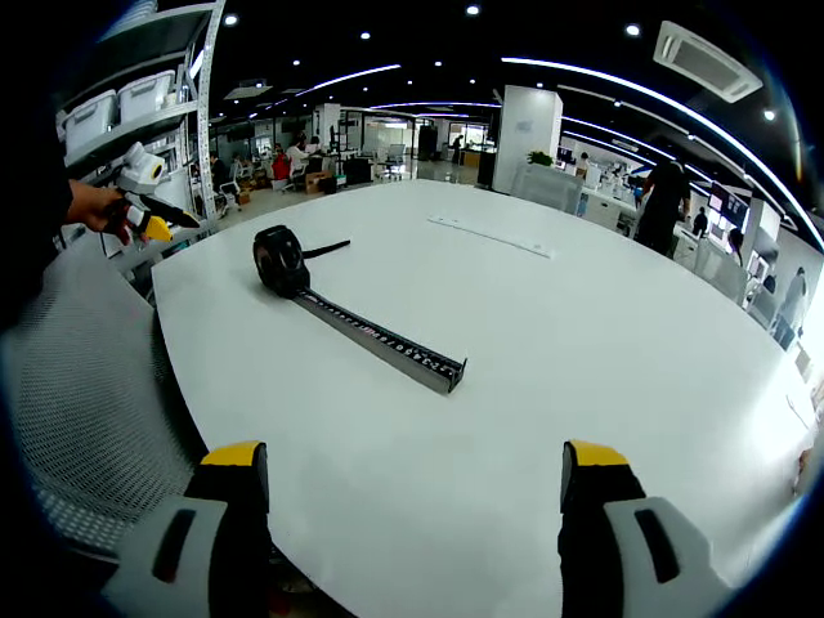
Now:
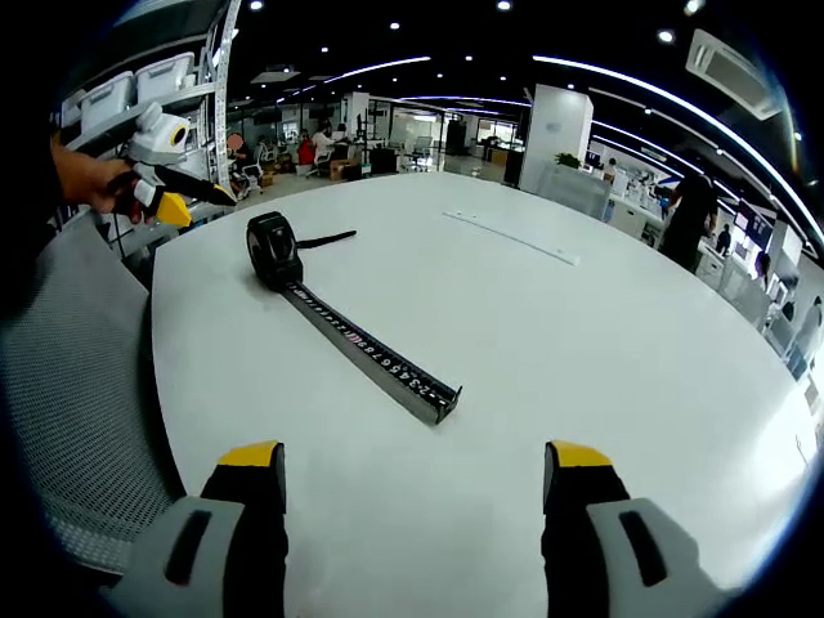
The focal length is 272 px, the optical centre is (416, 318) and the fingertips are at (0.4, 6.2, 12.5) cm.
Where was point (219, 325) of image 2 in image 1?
[235, 330]
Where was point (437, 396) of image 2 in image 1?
[447, 369]
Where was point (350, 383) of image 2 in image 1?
[367, 370]
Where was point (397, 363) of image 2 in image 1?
[409, 347]
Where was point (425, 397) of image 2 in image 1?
[437, 371]
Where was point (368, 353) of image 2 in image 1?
[383, 341]
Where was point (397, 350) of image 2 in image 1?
[407, 337]
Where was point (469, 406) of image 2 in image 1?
[475, 376]
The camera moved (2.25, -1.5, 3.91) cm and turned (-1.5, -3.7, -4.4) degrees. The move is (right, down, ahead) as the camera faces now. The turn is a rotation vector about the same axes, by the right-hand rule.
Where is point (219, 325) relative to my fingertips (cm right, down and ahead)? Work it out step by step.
In image 1: (235, 330)
Lens distortion: too large to triangulate
Estimated depth ≈ 24.1 cm
Right of the camera ≈ -21.6 cm
Down from the camera ≈ 0.7 cm
From the fingertips = (right, down, depth) - fingertips = (-21.6, 0.7, 24.1) - (0.4, 6.2, 12.5) = (-22.0, -5.5, 11.6) cm
Between the fingers? no
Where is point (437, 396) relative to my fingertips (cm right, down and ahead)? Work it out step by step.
In image 1: (447, 369)
Lens distortion: small
With the camera's turn undone = (447, 369) rotated by (1.5, 3.7, 4.4) degrees = (461, 365)
Disparity in y = 365 - 396 = -31 px
Pixels from centre = 365 - 318 = 47 px
Depth = (focal length · move down - pixels from centre · move ahead) / disparity = (272 · (-1.5) - 47 · 3.91) / (-31) = (-408 - 183.77) / (-31) = -591.77 / (-31) = 19.1 cm
Right of the camera = (x - centre x) · depth / focal length = (437 - 416) · 19.1 / 272 = 1.5 cm
Down from the camera = (y - centre y) · depth / focal length = (396 - 318) · 19.1 / 272 = 5.5 cm
From the fingertips = (right, down, depth) - fingertips = (1.5, 5.5, 19.1) - (0.4, 6.2, 12.5) = (1.1, -0.7, 6.6) cm
Between the fingers? no
